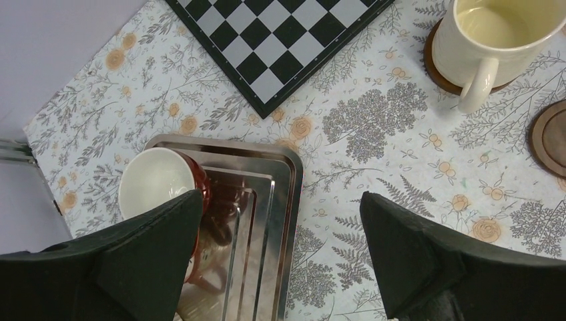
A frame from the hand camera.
The way the coaster at (547, 134) must go, vertically in the frame, to land at the white mug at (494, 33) is up.
The direction the white mug must move sideways to be horizontally centred in the image is left.
Best lateral move for the gripper to clear the coaster at (547, 134): left.
